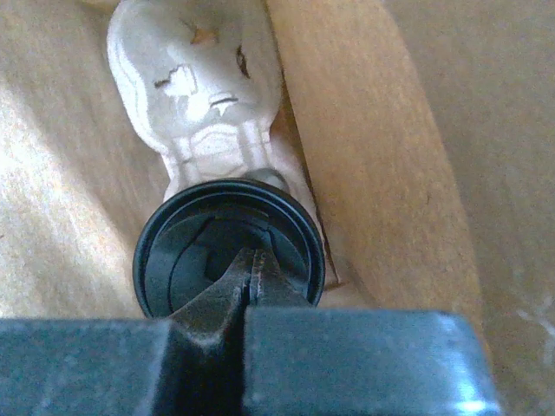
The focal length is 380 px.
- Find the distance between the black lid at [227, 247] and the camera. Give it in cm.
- Its depth is about 14 centimeters.
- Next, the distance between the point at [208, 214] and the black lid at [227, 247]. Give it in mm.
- Close to 15 millimeters.
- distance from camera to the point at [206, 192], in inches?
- Approximately 5 inches.
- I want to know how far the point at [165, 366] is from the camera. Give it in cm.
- About 3 centimeters.
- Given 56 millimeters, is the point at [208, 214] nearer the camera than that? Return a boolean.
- false
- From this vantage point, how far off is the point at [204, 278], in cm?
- That's 15 centimeters.
